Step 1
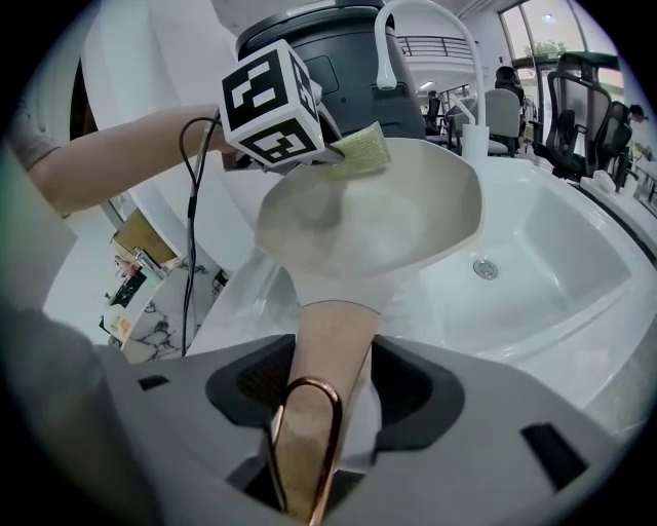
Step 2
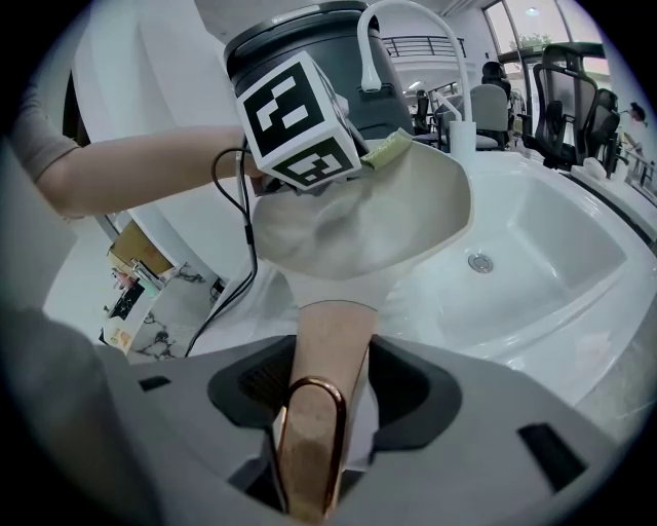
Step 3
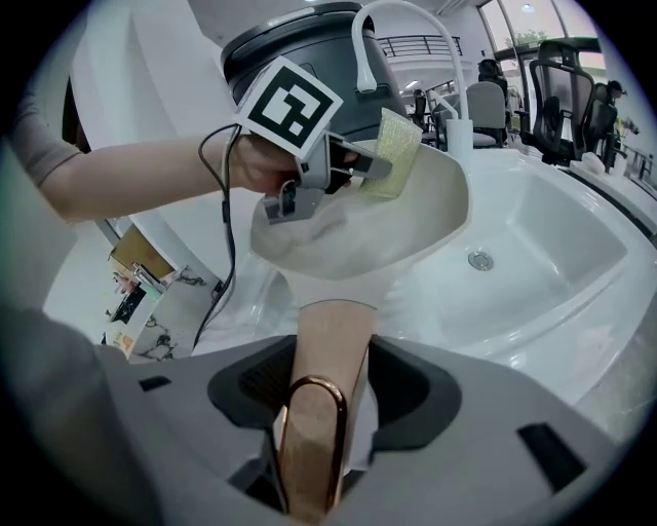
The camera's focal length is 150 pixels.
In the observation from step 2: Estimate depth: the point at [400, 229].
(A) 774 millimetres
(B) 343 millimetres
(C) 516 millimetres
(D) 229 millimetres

D

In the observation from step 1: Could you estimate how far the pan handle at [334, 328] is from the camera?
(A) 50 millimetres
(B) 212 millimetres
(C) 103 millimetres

C

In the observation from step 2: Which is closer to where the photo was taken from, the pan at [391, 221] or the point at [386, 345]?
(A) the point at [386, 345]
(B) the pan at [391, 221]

A

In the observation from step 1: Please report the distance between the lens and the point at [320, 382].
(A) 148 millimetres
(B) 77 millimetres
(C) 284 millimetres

B

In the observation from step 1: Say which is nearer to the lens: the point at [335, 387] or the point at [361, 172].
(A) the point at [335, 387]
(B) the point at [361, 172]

A

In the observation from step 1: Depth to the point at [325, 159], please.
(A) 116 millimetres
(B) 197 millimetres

B

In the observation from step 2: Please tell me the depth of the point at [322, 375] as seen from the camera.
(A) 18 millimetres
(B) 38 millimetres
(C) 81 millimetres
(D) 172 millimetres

C

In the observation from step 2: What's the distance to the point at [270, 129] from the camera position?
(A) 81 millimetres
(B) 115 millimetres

A

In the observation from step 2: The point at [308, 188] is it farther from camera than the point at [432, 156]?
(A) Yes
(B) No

B

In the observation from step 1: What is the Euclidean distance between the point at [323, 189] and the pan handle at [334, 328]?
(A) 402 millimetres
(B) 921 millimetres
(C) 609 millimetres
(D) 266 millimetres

D

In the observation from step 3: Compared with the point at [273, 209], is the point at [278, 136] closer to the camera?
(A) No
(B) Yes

B

